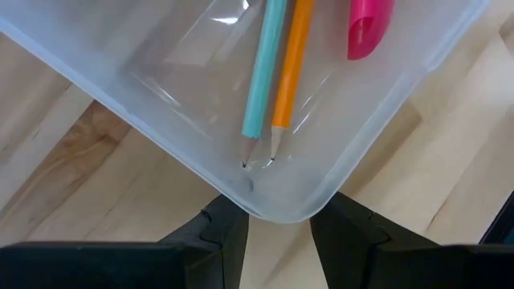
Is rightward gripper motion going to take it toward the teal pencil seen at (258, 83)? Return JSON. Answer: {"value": false}
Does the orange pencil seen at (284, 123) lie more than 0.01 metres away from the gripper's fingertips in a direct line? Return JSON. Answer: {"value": true}
